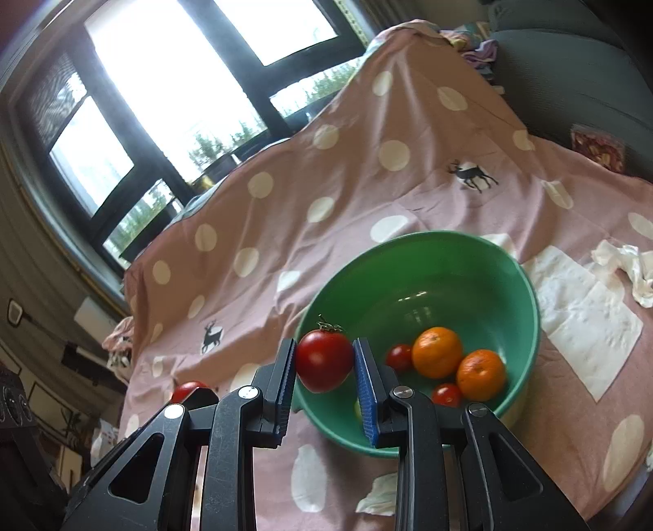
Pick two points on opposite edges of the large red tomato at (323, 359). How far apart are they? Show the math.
Real size ≈ 2.9 cm
Endpoints: (305, 334), (341, 383)
Size in pixels = sqrt((341 - 305)^2 + (383 - 334)^2) = 61 px
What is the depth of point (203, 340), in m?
0.473
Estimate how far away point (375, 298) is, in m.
0.279
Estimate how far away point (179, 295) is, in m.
0.635
